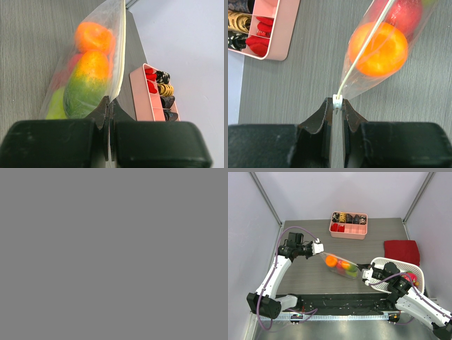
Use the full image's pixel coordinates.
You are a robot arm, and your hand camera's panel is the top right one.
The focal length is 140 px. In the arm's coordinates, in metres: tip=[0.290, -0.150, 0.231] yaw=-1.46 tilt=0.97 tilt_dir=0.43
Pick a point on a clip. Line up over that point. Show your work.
Clip: at (337, 100)
Where the gripper would land: (373, 94)
Gap right in the picture ~ 0.007 m, after correcting for the viewing angle (in raw pixels, the point is left of the landing spot)
Gap up in the picture ~ 0.002 m
Picture right, in the arm's axes = (cos(yaw), sin(yaw)) = (cos(-1.46), sin(-1.46)) = (0.111, -0.994)
Picture up, in the arm's axes = (-sin(yaw), cos(yaw)) = (0.994, 0.111)
Move = gap right * picture right + gap up * picture up = 0.007 * (0.111, -0.994) + 0.002 * (0.994, 0.111) = (0.003, -0.007) m
Target = tip + move = (0.290, -0.150) + (0.003, -0.007) = (0.293, -0.157) m
Distance to move = sqrt(0.003**2 + (-0.007)**2) = 0.008 m
Lined up before moving (within 0.02 m)? 0.008 < 0.02, so yes
